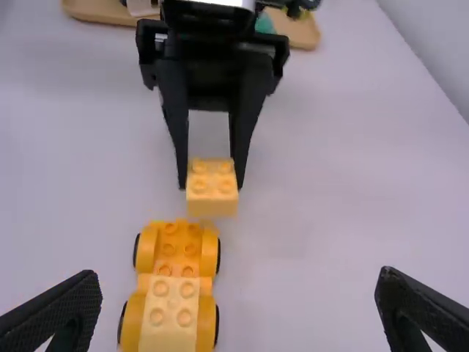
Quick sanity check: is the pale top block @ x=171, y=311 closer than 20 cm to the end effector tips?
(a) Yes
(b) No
(a) Yes
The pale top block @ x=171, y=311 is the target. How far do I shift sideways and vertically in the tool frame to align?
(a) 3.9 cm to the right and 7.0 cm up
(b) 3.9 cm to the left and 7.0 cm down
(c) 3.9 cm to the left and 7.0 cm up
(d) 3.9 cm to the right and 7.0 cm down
(b) 3.9 cm to the left and 7.0 cm down
